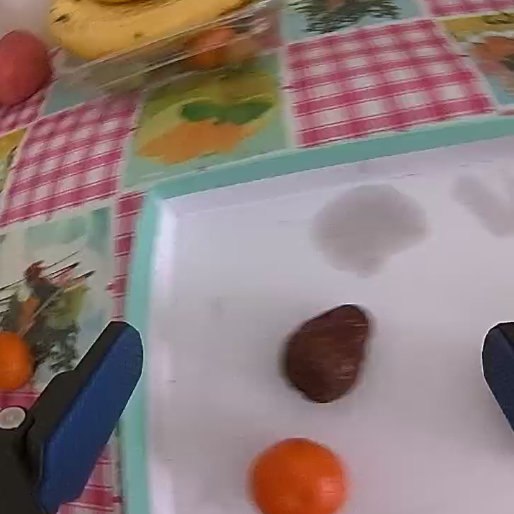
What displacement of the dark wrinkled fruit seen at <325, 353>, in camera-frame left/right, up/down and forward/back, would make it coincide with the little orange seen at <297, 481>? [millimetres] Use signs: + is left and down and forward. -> +11, +43, -28
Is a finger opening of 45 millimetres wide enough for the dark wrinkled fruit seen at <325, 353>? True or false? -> true
